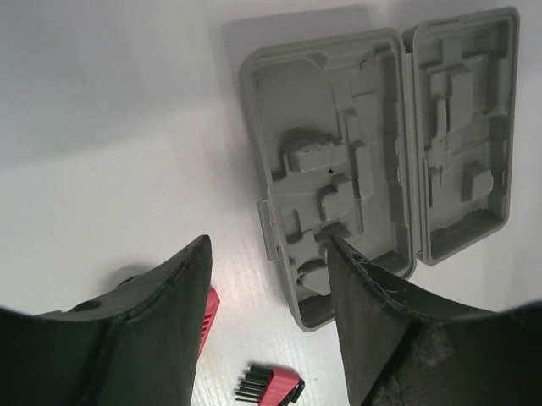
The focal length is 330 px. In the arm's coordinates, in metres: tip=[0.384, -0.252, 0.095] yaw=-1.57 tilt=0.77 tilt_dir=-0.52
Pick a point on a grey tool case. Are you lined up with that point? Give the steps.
Grey tool case: pixel (381, 130)
Where the gripper would land if lowered straight down: (217, 207)
Gap right in the picture ≈ 0.129 m
Gap up in the picture ≈ 0.049 m
Picture right, in the arm's axes = (cos(yaw), sin(yaw)) = (cos(-1.57), sin(-1.57)) = (0.001, -1.000)
Picture up, in the arm's axes = (-sin(yaw), cos(yaw)) = (1.000, 0.001)
Move = gap right * picture right + gap up * picture up = 0.129 * (0.001, -1.000) + 0.049 * (1.000, 0.001) = (0.049, -0.129) m
Target = tip + move = (0.384, -0.252) + (0.049, -0.129) = (0.433, -0.381) m
Length of the move = sqrt(0.049^2 + (-0.129)^2) = 0.138 m
Lined up (within 0.02 m)? 0.138 >= 0.02, so no
